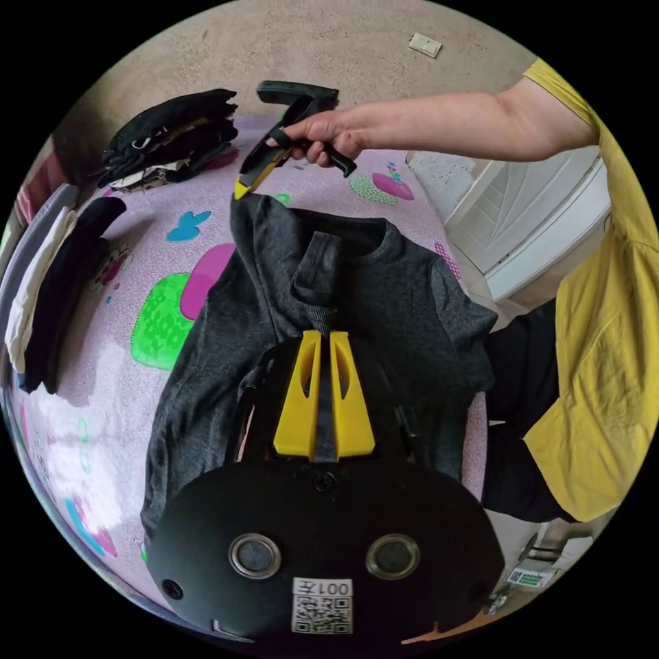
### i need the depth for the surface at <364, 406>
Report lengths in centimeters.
7.6 centimeters

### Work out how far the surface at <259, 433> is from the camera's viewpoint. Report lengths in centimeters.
6.4 centimeters

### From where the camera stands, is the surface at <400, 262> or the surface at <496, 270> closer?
the surface at <400, 262>

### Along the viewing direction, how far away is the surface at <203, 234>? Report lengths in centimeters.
25.8 centimeters

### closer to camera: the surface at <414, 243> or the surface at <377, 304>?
the surface at <377, 304>

